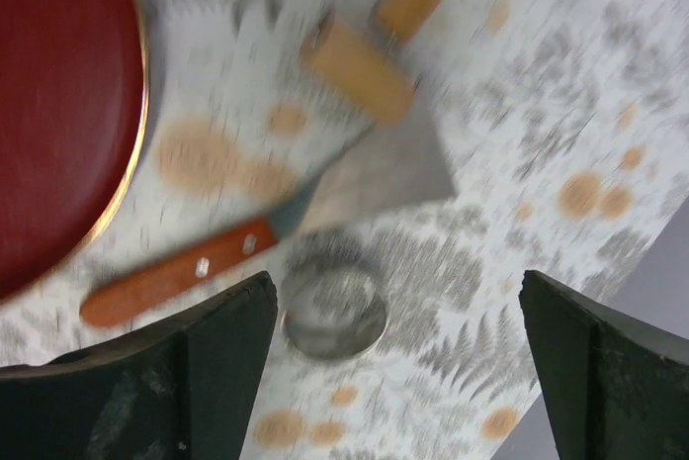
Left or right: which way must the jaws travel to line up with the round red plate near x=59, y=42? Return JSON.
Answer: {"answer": "left"}
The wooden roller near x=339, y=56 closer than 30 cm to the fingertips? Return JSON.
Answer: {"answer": true}
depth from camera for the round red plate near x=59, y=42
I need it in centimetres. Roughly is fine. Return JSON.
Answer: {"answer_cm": 20}
